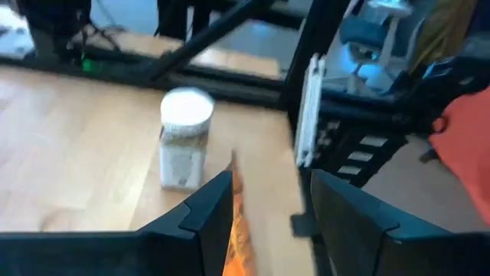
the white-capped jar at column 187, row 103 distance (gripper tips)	5.4 in
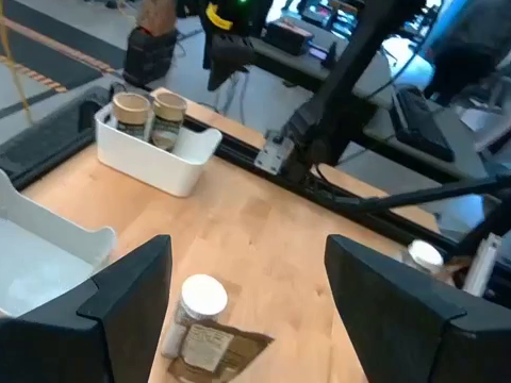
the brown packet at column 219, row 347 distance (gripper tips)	9.8 in
